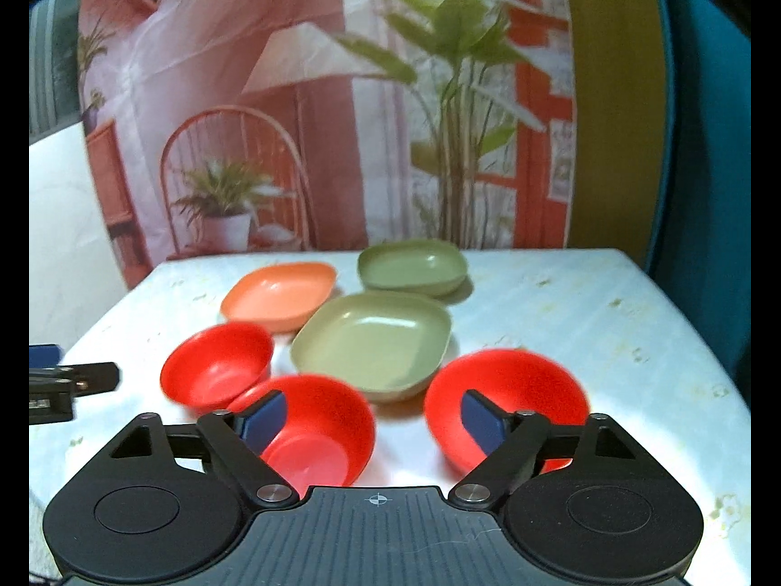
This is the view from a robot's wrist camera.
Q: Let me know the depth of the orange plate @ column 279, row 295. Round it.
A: Around 46 cm.
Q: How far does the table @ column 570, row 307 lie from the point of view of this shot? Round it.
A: Maybe 38 cm.
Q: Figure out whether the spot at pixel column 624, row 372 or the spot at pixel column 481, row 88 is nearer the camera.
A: The spot at pixel column 624, row 372 is in front.
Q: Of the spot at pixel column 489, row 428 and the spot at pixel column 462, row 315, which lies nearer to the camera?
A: The nearer one is the spot at pixel column 489, row 428.
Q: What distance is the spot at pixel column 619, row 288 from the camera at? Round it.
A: The spot at pixel column 619, row 288 sits about 41 cm away.
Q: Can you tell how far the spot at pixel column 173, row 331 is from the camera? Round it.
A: Depth: 41 cm.
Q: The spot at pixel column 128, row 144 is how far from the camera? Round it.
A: Somewhere near 63 cm.
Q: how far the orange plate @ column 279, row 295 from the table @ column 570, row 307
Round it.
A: Around 40 cm.
